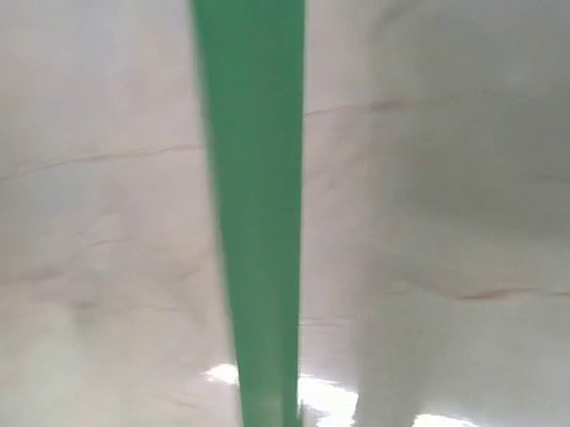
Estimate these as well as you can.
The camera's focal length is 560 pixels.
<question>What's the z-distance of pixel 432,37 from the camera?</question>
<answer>Approximately 13.8 cm</answer>
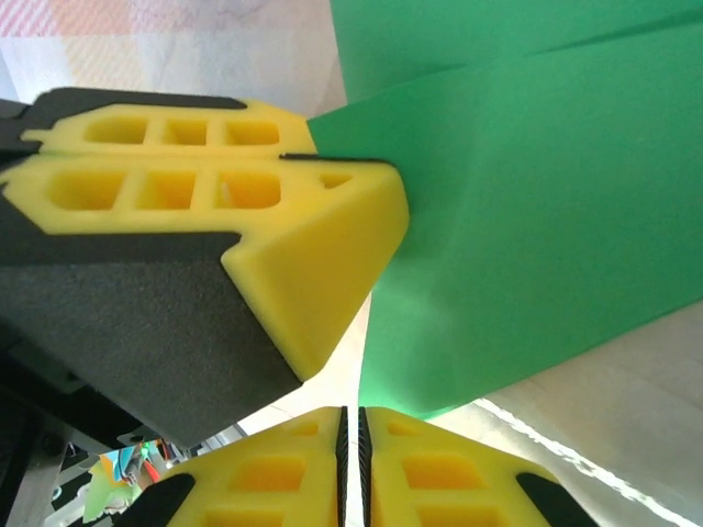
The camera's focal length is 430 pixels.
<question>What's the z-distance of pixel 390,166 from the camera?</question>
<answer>Approximately 7.9 cm</answer>
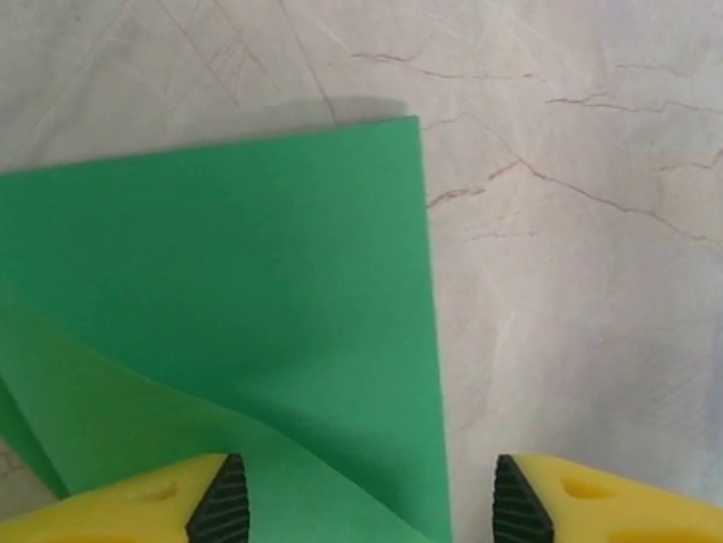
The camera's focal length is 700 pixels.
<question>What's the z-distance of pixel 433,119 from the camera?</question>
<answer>Approximately 12.6 cm</answer>
